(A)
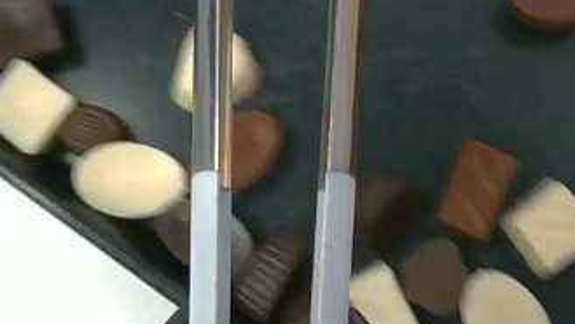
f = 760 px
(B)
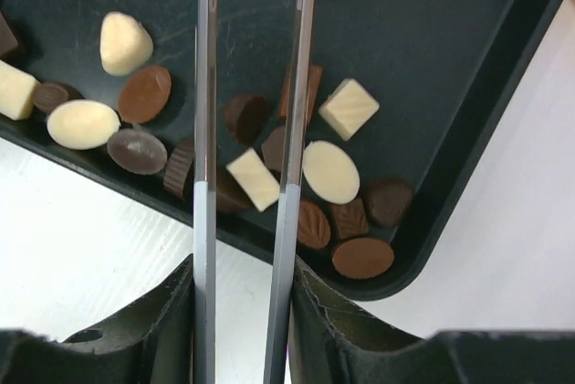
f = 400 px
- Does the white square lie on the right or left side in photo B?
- left
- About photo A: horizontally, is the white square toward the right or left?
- left
